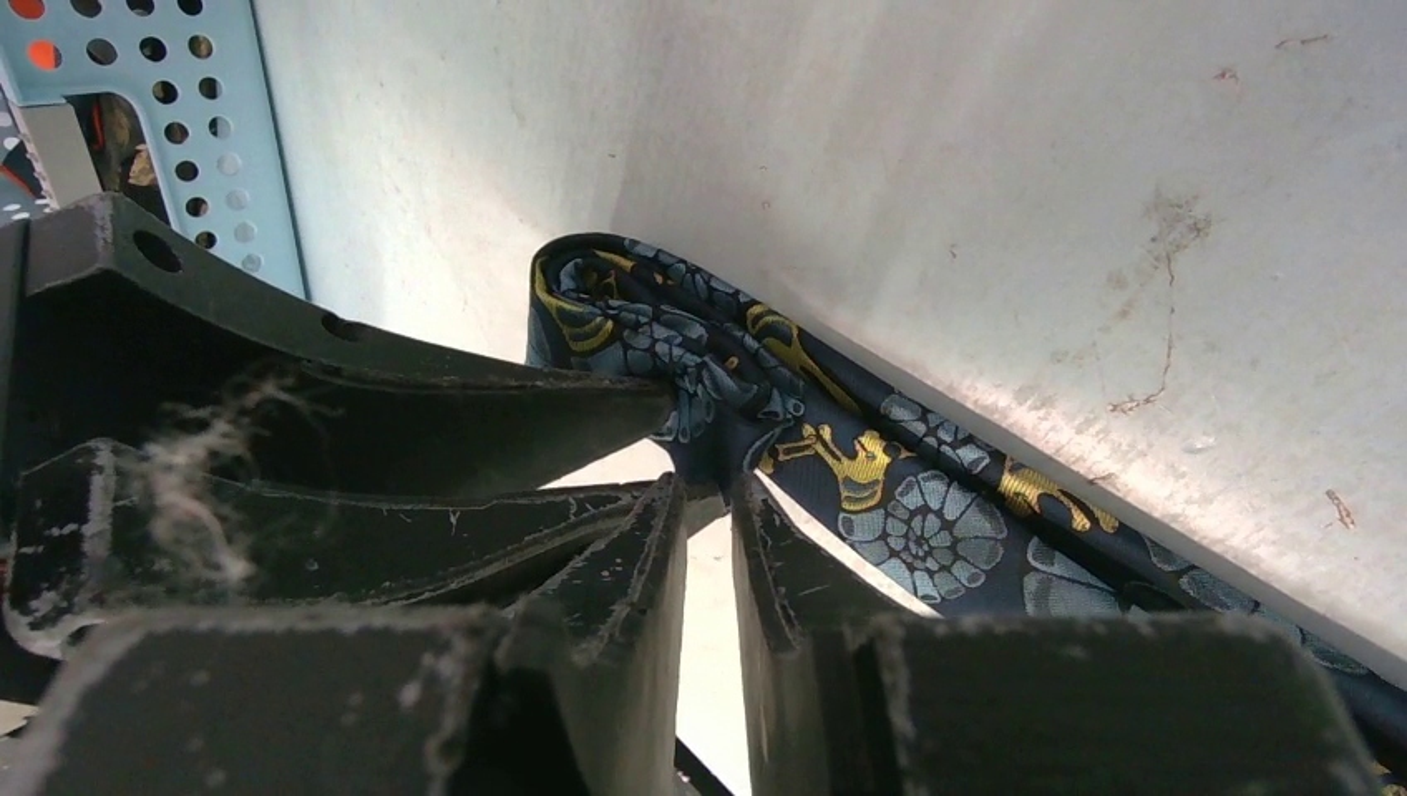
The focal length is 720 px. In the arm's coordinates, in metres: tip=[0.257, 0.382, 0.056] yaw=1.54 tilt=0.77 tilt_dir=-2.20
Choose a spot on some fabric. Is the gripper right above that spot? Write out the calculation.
Fabric: at (949, 514)
Spot straight below the gripper: (792, 423)
Offset right in the picture ≈ 0.039 m
Offset up in the picture ≈ -0.011 m
Picture right, in the arm's axes = (cos(yaw), sin(yaw)) = (cos(1.54), sin(1.54)) = (0.031, 1.000)
Picture up, in the arm's axes = (-sin(yaw), cos(yaw)) = (-1.000, 0.031)
Move = offset right * picture right + offset up * picture up = 0.039 * (0.031, 1.000) + (-0.011) * (-1.000, 0.031) = (0.012, 0.039) m
Goal = tip + move = (0.257, 0.382) + (0.012, 0.039) = (0.269, 0.421) m
Length of the move = sqrt(0.012^2 + 0.039^2) = 0.041 m
Lined up (within 0.02 m)? 0.041 >= 0.02, so no
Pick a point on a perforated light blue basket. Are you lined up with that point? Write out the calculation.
Perforated light blue basket: at (153, 50)
Spot straight below the gripper: (792, 423)
Offset right in the picture ≈ -0.257 m
Offset up in the picture ≈ 0.081 m
Picture right, in the arm's axes = (cos(yaw), sin(yaw)) = (cos(1.54), sin(1.54)) = (0.031, 1.000)
Picture up, in the arm's axes = (-sin(yaw), cos(yaw)) = (-1.000, 0.031)
Move = offset right * picture right + offset up * picture up = -0.257 * (0.031, 1.000) + 0.081 * (-1.000, 0.031) = (-0.089, -0.254) m
Goal = tip + move = (0.257, 0.382) + (-0.089, -0.254) = (0.168, 0.128) m
Length of the move = sqrt((-0.089)^2 + (-0.254)^2) = 0.269 m
Lined up (within 0.02 m)? 0.269 >= 0.02, so no
